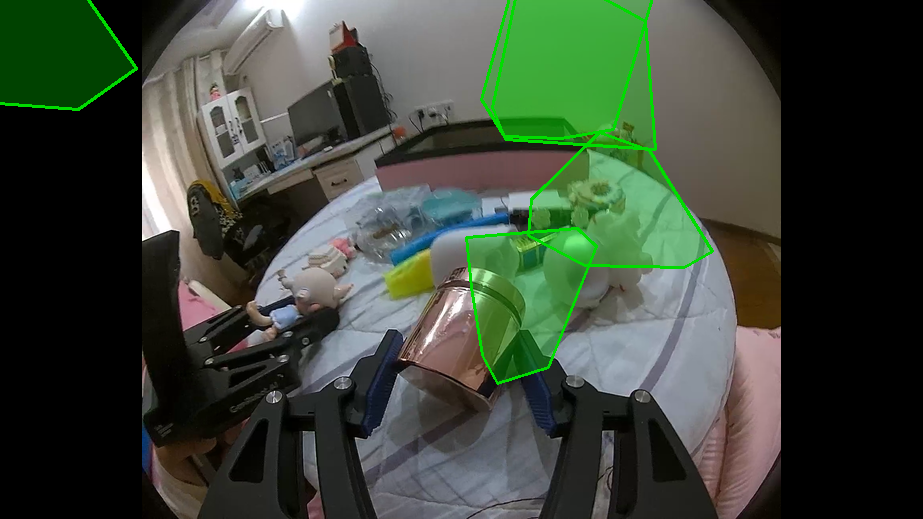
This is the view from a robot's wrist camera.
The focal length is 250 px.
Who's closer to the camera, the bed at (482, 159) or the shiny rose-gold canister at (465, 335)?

shiny rose-gold canister

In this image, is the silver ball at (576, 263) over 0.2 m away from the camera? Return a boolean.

false

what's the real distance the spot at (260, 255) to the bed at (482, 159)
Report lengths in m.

1.898

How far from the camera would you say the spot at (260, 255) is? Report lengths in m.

1.420

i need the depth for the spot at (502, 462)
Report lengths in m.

0.081

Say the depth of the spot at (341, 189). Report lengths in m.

1.140

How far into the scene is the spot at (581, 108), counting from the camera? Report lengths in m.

1.003

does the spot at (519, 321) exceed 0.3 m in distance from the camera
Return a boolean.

false

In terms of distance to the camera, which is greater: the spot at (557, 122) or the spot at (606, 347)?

spot at (557, 122)

